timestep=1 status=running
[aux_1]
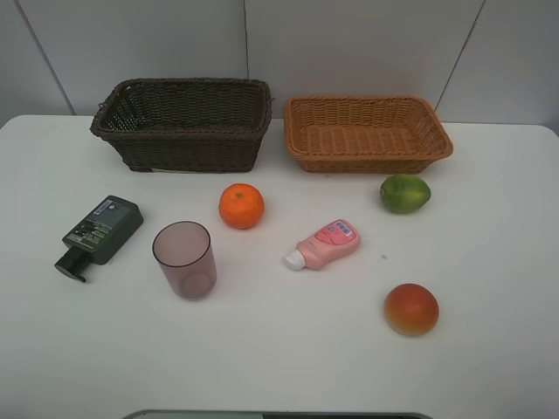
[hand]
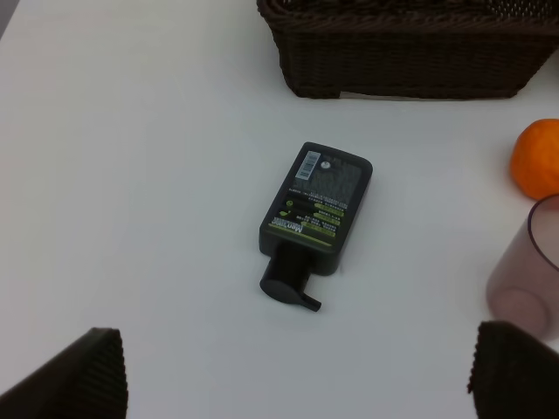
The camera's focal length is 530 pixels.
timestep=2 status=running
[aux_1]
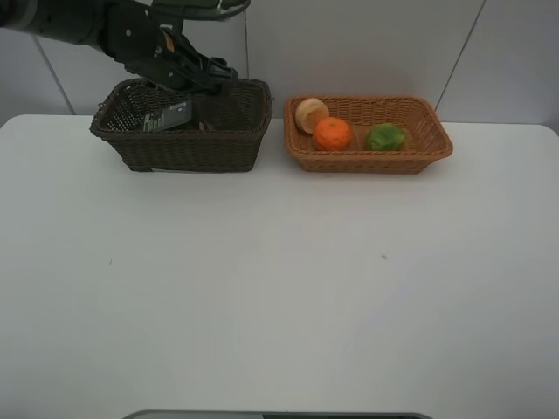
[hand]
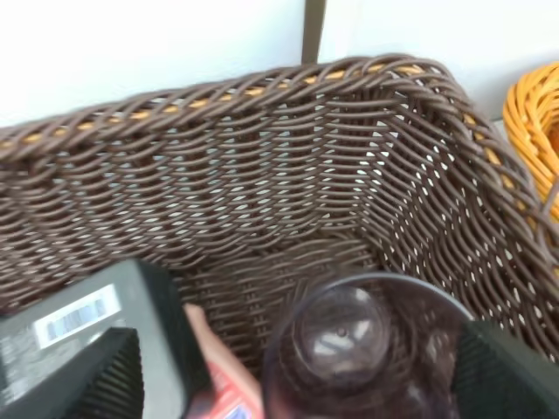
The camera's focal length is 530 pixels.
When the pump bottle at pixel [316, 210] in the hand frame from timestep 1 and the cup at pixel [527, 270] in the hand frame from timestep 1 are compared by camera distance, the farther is the pump bottle.
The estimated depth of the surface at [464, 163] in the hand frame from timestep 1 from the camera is 49.1 cm.
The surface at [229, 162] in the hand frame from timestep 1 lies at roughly 48.5 cm from the camera.
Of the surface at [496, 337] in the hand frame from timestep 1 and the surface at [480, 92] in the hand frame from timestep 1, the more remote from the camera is the surface at [480, 92] in the hand frame from timestep 1.
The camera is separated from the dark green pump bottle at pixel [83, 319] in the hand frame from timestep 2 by 19.2 cm.
